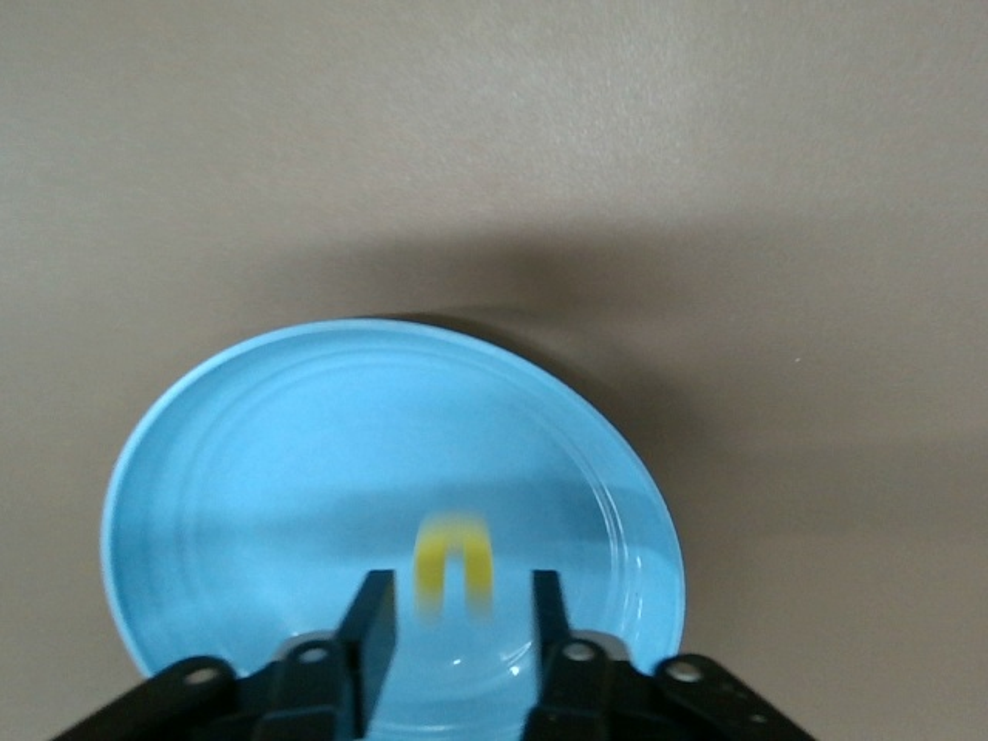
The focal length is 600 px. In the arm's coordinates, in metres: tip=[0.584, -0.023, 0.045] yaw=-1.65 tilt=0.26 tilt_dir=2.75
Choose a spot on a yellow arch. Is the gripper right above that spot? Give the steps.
Yellow arch: at (448, 536)
Spot straight below the gripper: (479, 512)
Offset right in the picture ≈ -0.011 m
Offset up in the picture ≈ -0.009 m
Picture right, in the arm's axes = (cos(yaw), sin(yaw)) = (cos(-1.65), sin(-1.65)) = (-0.079, -0.997)
Picture up, in the arm's axes = (-sin(yaw), cos(yaw)) = (0.997, -0.079)
Move = offset right · picture right + offset up · picture up = -0.011 · (-0.079, -0.997) + (-0.009) · (0.997, -0.079) = (-0.008, 0.012) m
New position = tip + move = (0.584, -0.023) + (-0.008, 0.012) = (0.576, -0.011) m
Length of the move = √((-0.008)² + 0.012²) = 0.014 m
Lined up (within 0.02 m)? 0.014 < 0.02, so yes
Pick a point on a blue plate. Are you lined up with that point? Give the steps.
Blue plate: at (286, 471)
Spot straight below the gripper: (479, 512)
Offset right in the picture ≈ -0.067 m
Offset up in the picture ≈ 0.015 m
Picture right, in the arm's axes = (cos(yaw), sin(yaw)) = (cos(-1.65), sin(-1.65)) = (-0.079, -0.997)
Picture up, in the arm's axes = (-sin(yaw), cos(yaw)) = (0.997, -0.079)
Move = offset right · picture right + offset up · picture up = -0.067 · (-0.079, -0.997) + 0.015 · (0.997, -0.079) = (0.020, 0.066) m
New position = tip + move = (0.584, -0.023) + (0.020, 0.066) = (0.604, 0.043) m
Length of the move = √(0.020² + 0.066²) = 0.069 m
Lined up (within 0.02 m)? 0.069 ≥ 0.02, so no
